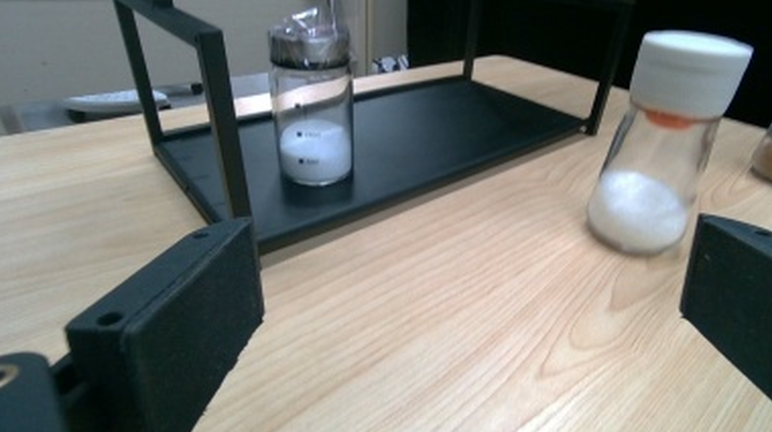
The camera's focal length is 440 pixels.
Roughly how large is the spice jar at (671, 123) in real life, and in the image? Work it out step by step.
Actual size ≈ 16.7 cm
Edge pixels: (628, 253), (701, 33)
Apparent size = √((701 - 628)² + (253 - 33)²) = 232 px
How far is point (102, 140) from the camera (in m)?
0.47
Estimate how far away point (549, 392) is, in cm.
23.9
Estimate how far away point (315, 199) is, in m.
0.37
